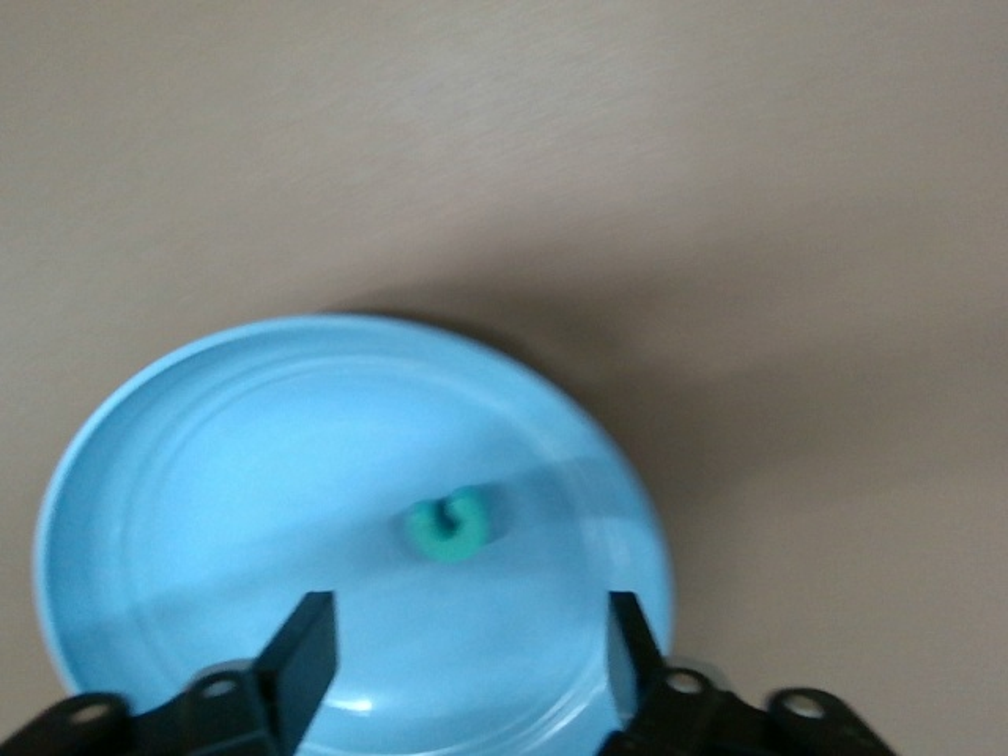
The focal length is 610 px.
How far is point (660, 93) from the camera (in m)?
0.168
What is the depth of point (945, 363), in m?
0.190
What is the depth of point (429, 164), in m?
0.173
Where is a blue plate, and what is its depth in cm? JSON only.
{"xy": [271, 465], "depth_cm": 19.6}
